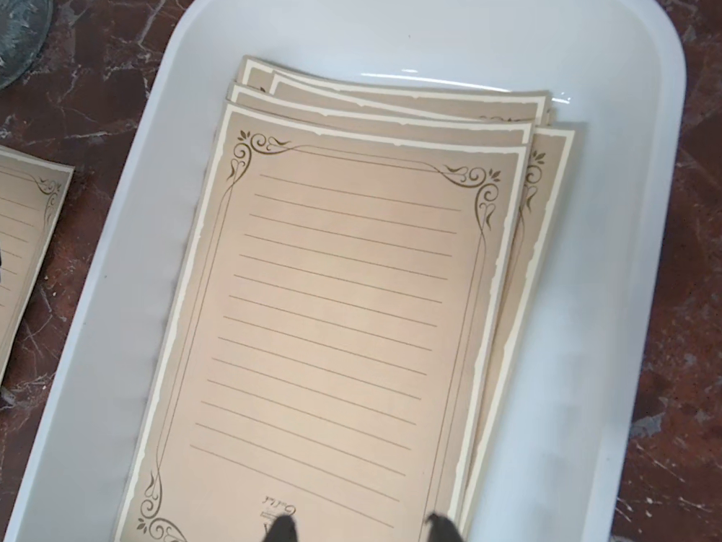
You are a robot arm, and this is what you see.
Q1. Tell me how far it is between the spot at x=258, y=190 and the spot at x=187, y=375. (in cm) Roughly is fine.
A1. Around 12 centimetres, point to point.

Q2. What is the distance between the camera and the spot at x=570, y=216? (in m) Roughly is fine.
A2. Its depth is about 0.24 metres.

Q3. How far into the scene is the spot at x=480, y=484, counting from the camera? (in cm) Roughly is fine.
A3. I'd say 24 centimetres.

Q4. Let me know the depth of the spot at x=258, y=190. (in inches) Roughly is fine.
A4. Its depth is about 12 inches.

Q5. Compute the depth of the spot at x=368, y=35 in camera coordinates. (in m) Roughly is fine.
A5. Roughly 0.27 metres from the viewpoint.

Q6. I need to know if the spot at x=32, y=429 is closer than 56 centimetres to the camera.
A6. yep

